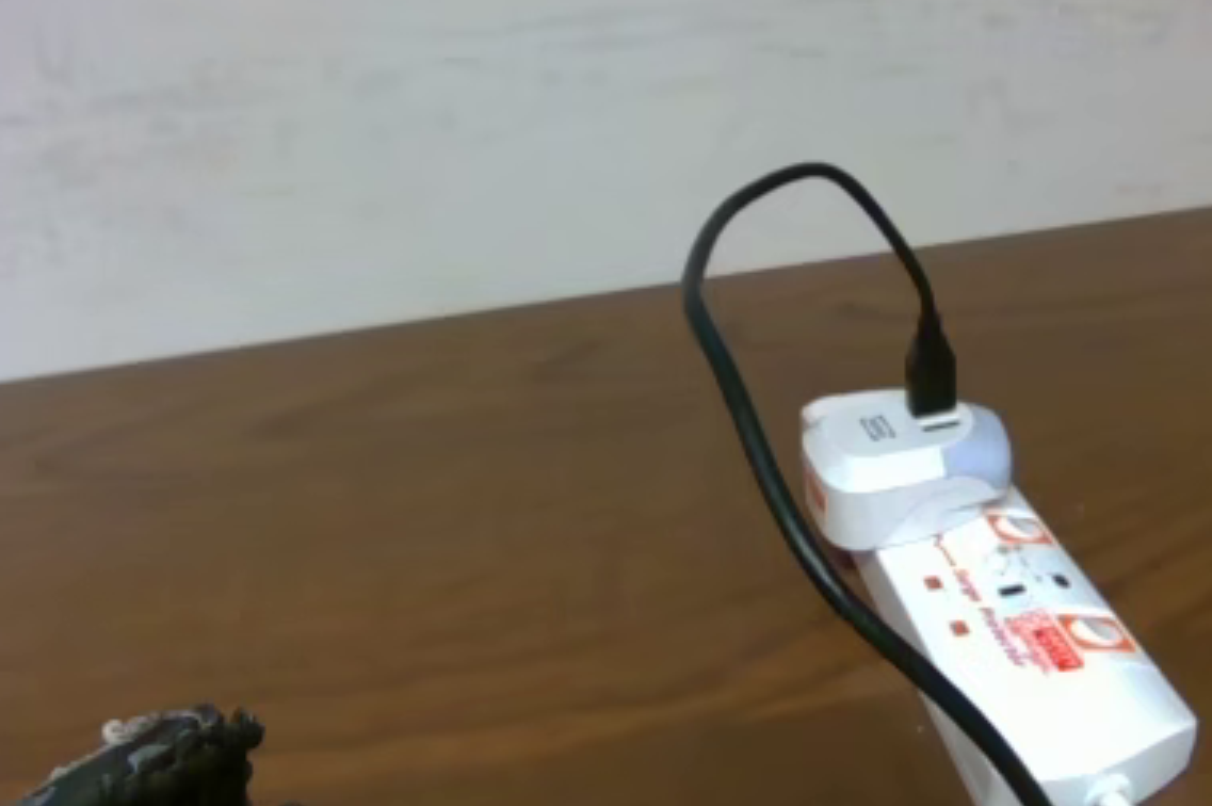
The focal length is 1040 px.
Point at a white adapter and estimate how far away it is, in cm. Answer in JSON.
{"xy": [989, 599], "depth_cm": 32.5}
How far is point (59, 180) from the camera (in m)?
0.531
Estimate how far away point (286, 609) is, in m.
0.387
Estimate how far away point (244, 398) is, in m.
0.541
